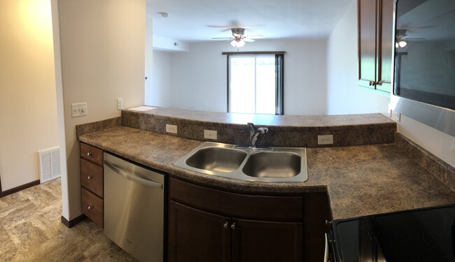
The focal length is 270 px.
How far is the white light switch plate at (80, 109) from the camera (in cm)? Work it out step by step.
Edge pixels: (71, 109), (87, 109)
True size ≈ 13.6 cm
Size in pixels = 87 − 71 = 16 px
Depth = focal length × true size / size in pixels = 270 × 13.6 / 16 = 229.5 cm
